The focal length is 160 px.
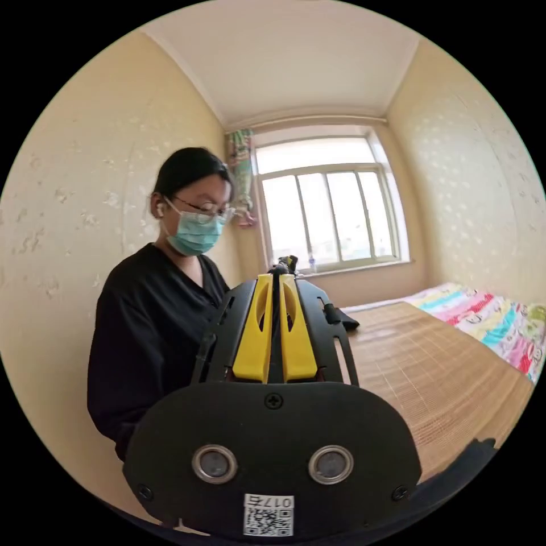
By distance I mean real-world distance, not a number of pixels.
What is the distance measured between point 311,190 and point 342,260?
1.01 metres

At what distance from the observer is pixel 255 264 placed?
6.354 feet

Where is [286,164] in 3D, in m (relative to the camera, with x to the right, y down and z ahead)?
(0.185, -1.646, 1.925)

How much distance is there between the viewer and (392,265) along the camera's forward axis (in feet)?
5.36

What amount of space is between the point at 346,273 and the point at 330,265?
239mm

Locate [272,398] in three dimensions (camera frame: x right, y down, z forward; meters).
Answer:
(0.000, 0.040, 0.046)

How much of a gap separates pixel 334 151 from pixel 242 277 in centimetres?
223.1

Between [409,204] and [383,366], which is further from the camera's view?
[409,204]

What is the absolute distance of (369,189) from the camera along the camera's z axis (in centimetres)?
176.2

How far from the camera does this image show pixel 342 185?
1827mm

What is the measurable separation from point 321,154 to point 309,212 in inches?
37.14

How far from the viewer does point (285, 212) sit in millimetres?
1979

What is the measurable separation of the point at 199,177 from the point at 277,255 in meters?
1.78

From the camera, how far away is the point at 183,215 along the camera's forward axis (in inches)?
11.20

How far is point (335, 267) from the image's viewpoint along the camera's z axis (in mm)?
1881

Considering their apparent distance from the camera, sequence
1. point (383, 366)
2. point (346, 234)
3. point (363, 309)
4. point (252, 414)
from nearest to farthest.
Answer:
1. point (252, 414)
2. point (383, 366)
3. point (363, 309)
4. point (346, 234)

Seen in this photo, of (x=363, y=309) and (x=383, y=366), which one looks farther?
(x=363, y=309)

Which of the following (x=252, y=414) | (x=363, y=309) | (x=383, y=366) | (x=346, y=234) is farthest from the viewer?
(x=346, y=234)

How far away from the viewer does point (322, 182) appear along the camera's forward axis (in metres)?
1.87

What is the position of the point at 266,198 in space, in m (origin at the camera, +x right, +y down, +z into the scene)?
(-0.093, -1.101, 2.006)

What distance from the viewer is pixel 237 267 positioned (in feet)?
6.14

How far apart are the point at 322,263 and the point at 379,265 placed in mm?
711

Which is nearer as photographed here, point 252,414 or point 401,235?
point 252,414
